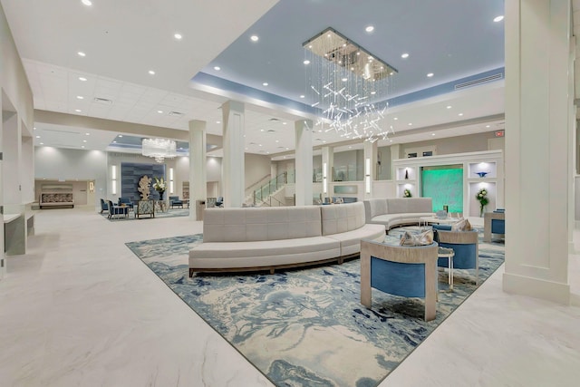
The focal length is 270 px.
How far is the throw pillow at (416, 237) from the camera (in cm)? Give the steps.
Endpoints: (400, 239), (433, 237)
Physical span ≈ 35.8 cm
Span in pixels = √((433 - 400)² + (239 - 237)²) = 33 px
Distance = focal length · physical span / span in pixels = 270 · 35.8 / 33 = 292.9 cm
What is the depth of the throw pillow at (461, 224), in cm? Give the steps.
Endpoints: (451, 227), (472, 227)
Physical span ≈ 30.0 cm
Span in pixels = 472 - 451 = 21 px
Distance = focal length · physical span / span in pixels = 270 · 30.0 / 21 = 385.7 cm
